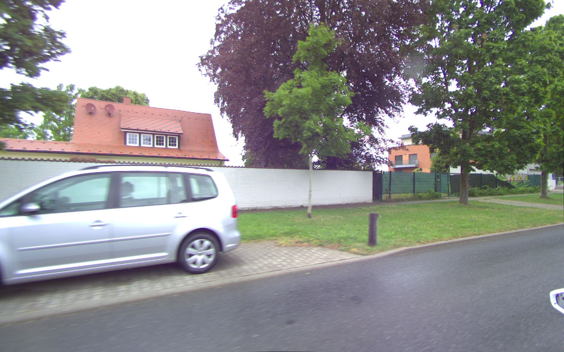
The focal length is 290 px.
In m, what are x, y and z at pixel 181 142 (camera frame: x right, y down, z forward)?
(-10.19, -3.43, 28.64)

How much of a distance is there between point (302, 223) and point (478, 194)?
20173mm

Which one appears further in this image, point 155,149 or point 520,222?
point 155,149

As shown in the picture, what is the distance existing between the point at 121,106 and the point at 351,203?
2424cm

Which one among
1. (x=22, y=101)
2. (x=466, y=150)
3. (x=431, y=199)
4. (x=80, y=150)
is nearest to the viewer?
(x=22, y=101)

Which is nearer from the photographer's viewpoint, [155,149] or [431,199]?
[431,199]

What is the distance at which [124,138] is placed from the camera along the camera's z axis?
25.8m

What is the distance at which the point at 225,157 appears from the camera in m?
27.6

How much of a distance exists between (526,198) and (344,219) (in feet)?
59.1

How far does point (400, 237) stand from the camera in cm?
692

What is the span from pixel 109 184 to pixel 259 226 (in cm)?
469

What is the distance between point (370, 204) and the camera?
50.0 feet

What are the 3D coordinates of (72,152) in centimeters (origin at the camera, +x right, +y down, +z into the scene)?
(-1577, -185, 2152)

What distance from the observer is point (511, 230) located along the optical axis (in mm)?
8747

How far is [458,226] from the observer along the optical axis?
852cm

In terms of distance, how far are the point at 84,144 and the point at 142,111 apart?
6869 mm

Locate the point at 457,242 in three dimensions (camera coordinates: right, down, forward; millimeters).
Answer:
(4264, 1514, 7103)

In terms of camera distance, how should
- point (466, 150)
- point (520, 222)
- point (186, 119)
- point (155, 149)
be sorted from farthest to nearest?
point (186, 119)
point (155, 149)
point (466, 150)
point (520, 222)

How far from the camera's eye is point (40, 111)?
242 inches

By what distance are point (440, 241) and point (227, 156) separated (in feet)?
75.6

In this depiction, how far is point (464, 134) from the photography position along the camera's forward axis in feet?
53.0

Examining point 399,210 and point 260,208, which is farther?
point 260,208

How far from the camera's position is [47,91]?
20.4ft
